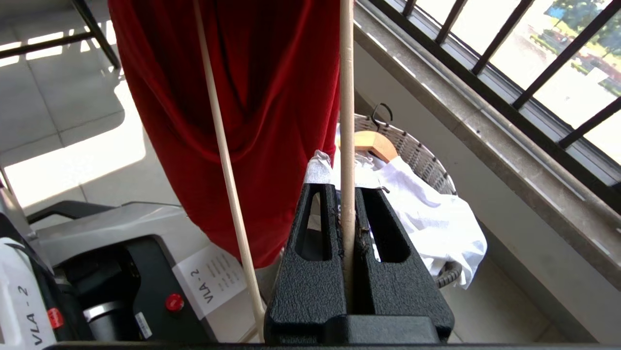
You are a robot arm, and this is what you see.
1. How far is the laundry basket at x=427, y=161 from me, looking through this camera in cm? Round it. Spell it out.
Sixty-two centimetres.
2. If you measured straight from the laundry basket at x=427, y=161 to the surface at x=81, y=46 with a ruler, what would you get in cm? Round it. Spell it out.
One hundred twenty-eight centimetres.
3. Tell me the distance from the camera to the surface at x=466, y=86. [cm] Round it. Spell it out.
Seventy-nine centimetres.
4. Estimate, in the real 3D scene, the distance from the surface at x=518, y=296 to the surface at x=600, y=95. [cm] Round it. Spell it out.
Fifty-four centimetres.
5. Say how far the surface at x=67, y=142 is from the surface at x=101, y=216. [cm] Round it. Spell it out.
Fifty-two centimetres.
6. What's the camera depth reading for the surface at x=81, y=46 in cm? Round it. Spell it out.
One hundred thirteen centimetres.
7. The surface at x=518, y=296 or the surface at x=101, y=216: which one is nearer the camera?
The surface at x=101, y=216.
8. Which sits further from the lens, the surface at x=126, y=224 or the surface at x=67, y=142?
The surface at x=67, y=142.
